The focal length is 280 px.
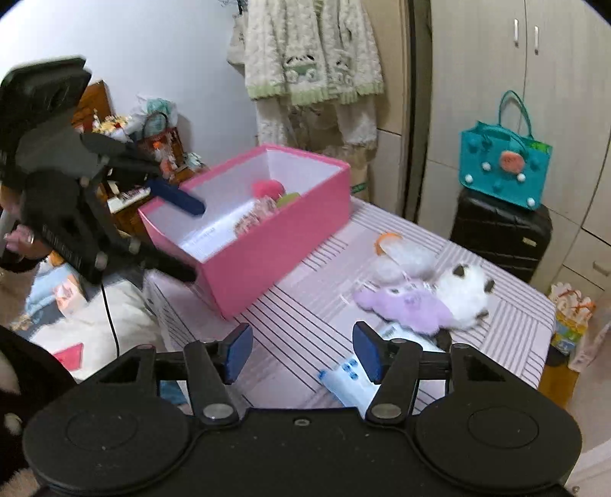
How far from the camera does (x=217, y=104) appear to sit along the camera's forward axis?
1331mm

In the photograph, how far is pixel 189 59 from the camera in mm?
1093

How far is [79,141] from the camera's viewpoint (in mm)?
158

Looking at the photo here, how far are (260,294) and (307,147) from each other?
53.82 inches

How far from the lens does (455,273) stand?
1.017 feet

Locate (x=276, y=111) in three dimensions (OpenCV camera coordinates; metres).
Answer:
(-0.092, -0.584, 0.964)

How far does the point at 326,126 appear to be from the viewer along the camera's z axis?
1.41m

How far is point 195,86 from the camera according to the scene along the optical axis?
120.0cm

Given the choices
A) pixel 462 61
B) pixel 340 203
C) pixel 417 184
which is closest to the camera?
pixel 340 203

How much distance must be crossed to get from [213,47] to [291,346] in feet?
5.04

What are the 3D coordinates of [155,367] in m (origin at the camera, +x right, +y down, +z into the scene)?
(-0.048, 0.034, 0.081)

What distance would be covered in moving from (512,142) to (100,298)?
135.2 centimetres

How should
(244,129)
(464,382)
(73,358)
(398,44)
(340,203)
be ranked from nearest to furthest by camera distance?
(464,382), (340,203), (73,358), (398,44), (244,129)

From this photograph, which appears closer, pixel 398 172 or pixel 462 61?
pixel 462 61

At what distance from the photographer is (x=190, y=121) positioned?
1.29 meters

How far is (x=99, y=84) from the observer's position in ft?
2.81

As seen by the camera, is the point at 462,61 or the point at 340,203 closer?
the point at 340,203

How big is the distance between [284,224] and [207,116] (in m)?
1.32

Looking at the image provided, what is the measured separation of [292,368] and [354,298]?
0.383 feet

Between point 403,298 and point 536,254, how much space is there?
754 millimetres

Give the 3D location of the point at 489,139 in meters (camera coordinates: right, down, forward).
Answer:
(0.570, -0.378, 0.656)

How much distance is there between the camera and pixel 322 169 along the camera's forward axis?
18.74 inches

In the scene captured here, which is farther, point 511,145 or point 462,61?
point 462,61
